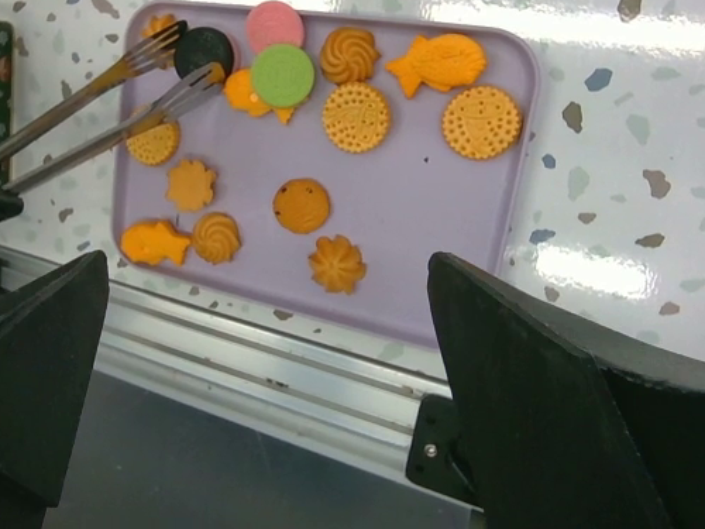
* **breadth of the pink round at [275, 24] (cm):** 2.8
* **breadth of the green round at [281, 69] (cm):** 4.4
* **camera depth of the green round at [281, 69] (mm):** 386
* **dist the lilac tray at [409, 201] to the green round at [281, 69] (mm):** 128
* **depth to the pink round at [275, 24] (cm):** 38.8
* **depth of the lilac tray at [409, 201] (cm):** 38.7
